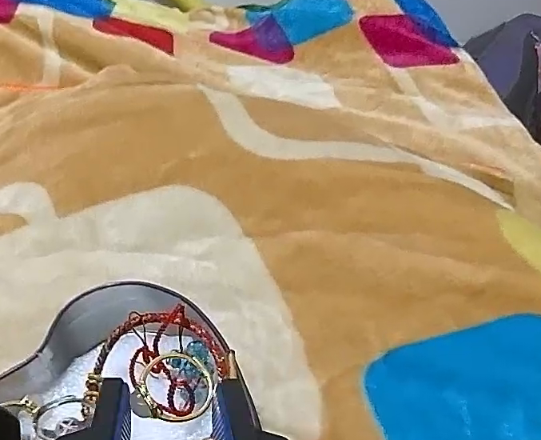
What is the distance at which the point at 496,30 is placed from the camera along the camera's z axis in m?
1.278

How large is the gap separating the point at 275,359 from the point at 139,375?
0.057m

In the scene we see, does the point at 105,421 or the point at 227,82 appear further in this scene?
the point at 227,82

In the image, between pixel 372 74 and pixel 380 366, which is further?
pixel 372 74

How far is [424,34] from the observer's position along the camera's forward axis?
606mm

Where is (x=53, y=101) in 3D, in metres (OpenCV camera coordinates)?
(-0.155, -0.091, 0.332)

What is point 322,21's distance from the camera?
0.642 metres

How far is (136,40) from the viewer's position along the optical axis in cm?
54.0

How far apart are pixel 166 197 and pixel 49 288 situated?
0.263ft

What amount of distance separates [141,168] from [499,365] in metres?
0.214

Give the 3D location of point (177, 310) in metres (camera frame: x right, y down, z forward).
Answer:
(-0.033, 0.032, 0.171)

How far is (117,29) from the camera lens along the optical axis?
57.1cm

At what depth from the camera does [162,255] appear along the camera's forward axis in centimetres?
24.2

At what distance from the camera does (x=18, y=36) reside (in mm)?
519

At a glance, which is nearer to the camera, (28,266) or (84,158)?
(28,266)

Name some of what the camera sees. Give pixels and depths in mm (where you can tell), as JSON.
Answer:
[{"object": "tin", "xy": [98, 315], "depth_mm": 185}, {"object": "thin gold hoop", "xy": [176, 390]}]

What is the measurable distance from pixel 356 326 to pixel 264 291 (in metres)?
0.044

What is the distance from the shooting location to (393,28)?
612 millimetres
